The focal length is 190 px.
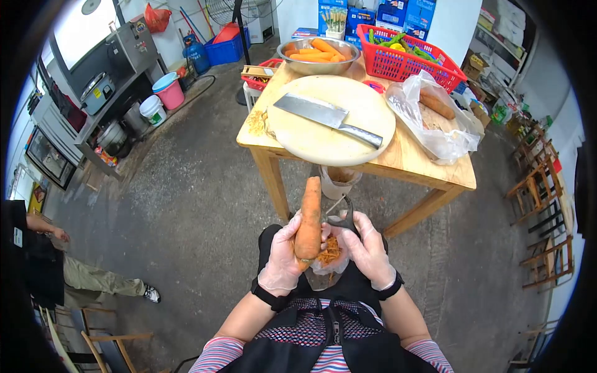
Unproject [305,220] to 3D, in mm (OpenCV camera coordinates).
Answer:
(12, 54, 340)

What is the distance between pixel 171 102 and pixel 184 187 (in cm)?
103.1

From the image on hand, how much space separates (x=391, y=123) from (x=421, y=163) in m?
0.142

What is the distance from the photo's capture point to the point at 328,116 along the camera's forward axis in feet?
1.555

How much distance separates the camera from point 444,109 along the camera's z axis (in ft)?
1.716

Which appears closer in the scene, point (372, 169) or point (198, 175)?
point (372, 169)

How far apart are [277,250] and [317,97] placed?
1.451 feet

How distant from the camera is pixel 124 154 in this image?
1133 millimetres

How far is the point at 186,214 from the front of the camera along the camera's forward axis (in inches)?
44.56

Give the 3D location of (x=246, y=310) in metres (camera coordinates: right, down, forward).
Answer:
(-0.094, 0.218, 0.289)

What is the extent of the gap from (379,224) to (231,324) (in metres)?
1.137

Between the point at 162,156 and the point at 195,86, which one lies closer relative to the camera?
the point at 162,156

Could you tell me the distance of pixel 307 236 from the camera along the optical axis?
1.073 ft

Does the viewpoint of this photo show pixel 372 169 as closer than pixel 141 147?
Yes

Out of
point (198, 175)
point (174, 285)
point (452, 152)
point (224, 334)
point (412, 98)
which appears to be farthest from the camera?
point (198, 175)

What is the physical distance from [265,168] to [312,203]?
0.350 m

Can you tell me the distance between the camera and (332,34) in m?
0.661

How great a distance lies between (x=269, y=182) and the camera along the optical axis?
29.10 inches

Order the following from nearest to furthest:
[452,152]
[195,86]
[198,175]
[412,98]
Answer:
[452,152] < [412,98] < [198,175] < [195,86]

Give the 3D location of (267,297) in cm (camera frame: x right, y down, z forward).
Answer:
(-5.6, 19.5, 30.6)

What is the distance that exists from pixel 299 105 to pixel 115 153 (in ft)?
5.558

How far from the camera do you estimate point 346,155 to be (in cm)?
43.8

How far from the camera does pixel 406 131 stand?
0.510 m
